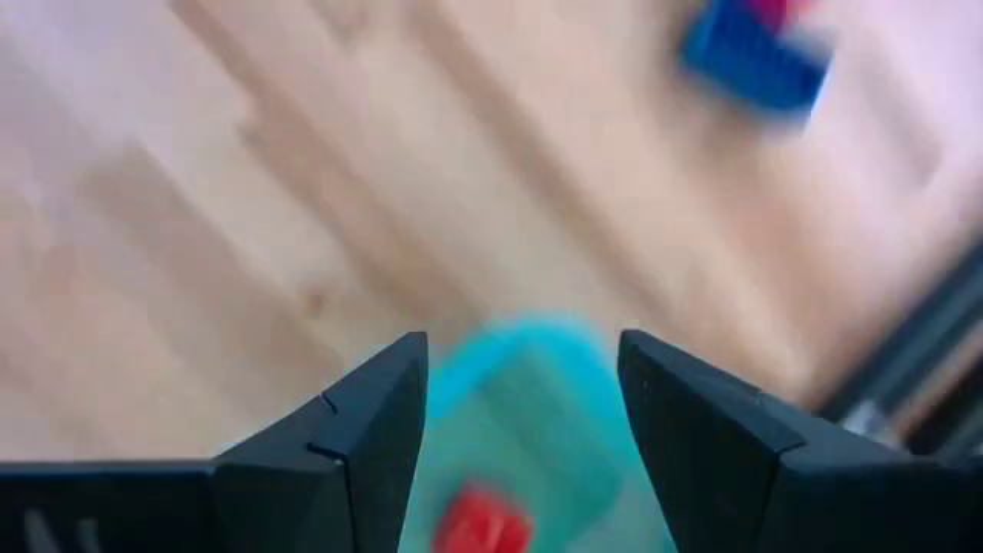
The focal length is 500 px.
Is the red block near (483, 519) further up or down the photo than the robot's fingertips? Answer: down
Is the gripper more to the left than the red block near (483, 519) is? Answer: no
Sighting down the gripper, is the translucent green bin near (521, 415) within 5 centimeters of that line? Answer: no
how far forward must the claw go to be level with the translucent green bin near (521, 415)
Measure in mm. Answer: 100
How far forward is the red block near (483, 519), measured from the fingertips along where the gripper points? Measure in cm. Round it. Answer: 7
